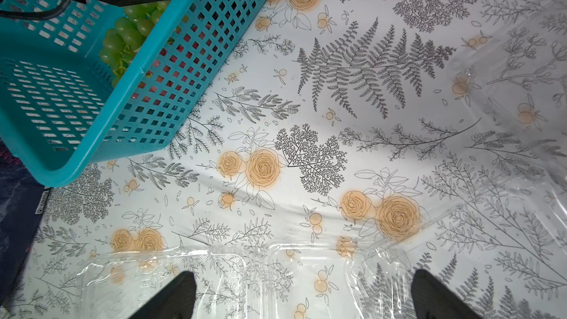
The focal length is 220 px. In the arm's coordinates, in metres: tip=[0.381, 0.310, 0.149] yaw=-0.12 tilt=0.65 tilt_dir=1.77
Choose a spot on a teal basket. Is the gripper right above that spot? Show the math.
Teal basket: at (66, 122)
Going straight down, the gripper lands at: (332, 230)
Gap right in the image ≈ -0.265 m
Gap up in the image ≈ 0.101 m
Image right, in the arm's axes = (cos(yaw), sin(yaw)) = (cos(-0.12), sin(-0.12)) = (0.993, -0.120)
Image up, in the arm's axes = (-sin(yaw), cos(yaw)) = (0.120, 0.993)
Move = gap right × image right + gap up × image up = -0.265 × (0.993, -0.120) + 0.101 × (0.120, 0.993) = (-0.251, 0.132) m
Goal = tip + move = (0.381, 0.310) + (-0.251, 0.132) = (0.130, 0.442) m
Length of the move = √((-0.251)² + 0.132²) = 0.284 m
Lined up (within 0.02 m)? 0.284 ≥ 0.02, so no
